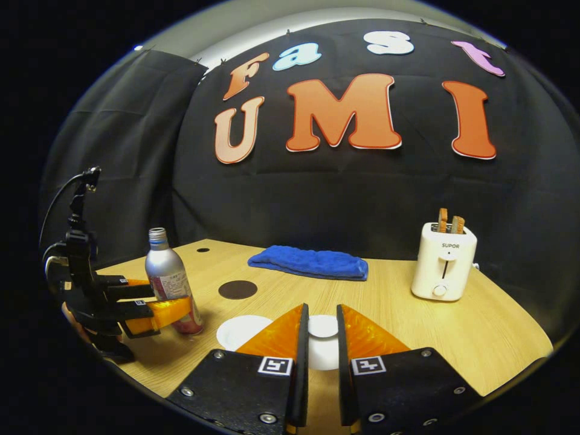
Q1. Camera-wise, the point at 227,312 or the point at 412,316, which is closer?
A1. The closer one is the point at 412,316.

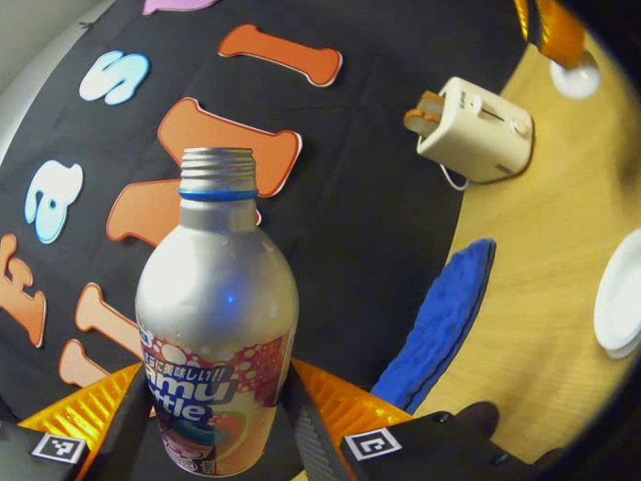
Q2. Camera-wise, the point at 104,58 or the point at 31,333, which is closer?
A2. The closer one is the point at 31,333.

